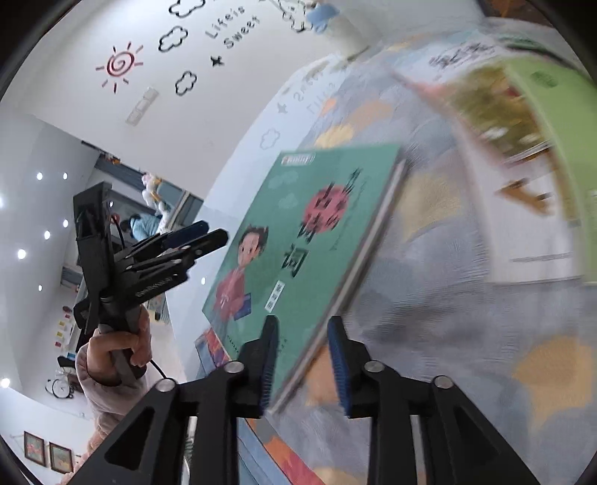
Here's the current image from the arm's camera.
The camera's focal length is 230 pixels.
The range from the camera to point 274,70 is 1168 mm.
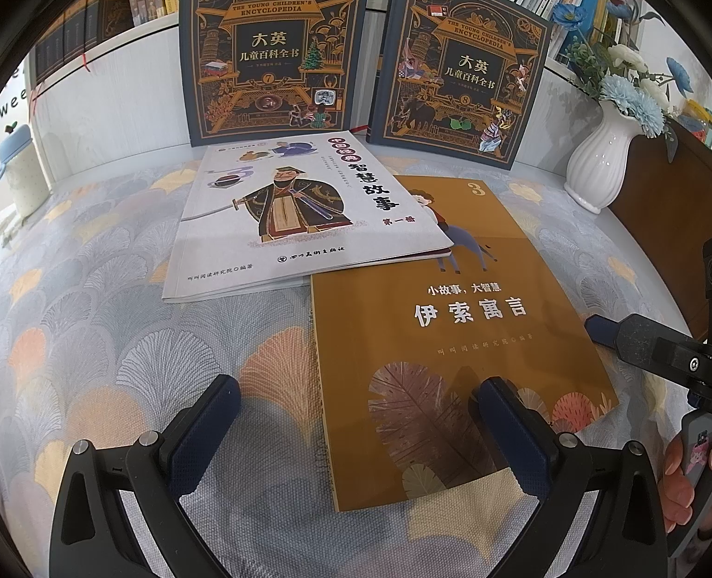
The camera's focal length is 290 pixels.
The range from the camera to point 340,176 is 212 mm.
